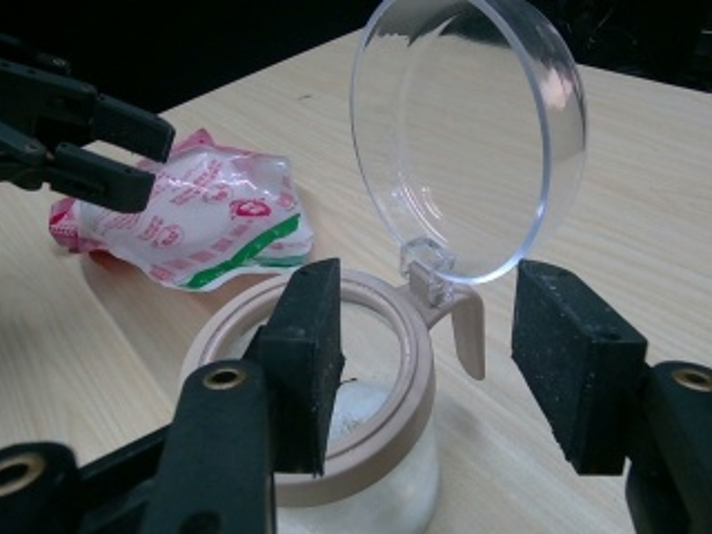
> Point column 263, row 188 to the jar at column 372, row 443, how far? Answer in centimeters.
21.6 cm
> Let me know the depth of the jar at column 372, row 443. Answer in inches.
5.1 in
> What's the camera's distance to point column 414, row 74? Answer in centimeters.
15.1 cm
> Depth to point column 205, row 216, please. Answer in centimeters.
30.2 cm
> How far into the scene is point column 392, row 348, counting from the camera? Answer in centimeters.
16.2 cm
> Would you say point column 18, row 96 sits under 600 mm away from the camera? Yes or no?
Yes
